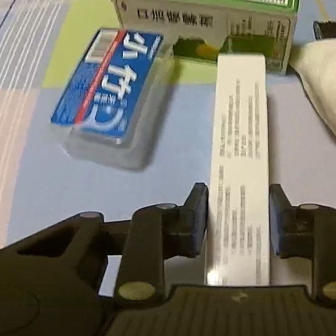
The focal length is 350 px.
<question>which one closer to camera, the long white carton seen at (240, 156) or the green box seen at (209, 11)?
(A) the green box
(B) the long white carton</question>
<answer>B</answer>
<question>What is the distance between the camera and the spot at pixel (78, 6)?
(A) 27.5 cm
(B) 12.6 cm</question>
<answer>A</answer>
<question>The spot at pixel (317, 142) is how far from the green box seen at (209, 11)?
(A) 14.7 cm
(B) 10.1 cm
(C) 6.9 cm</question>
<answer>B</answer>
<question>Any idea how far the spot at pixel (167, 5) is from the long white carton seen at (240, 156)?
(A) 46.1 cm
(B) 10.5 cm
(C) 22.0 cm</question>
<answer>B</answer>
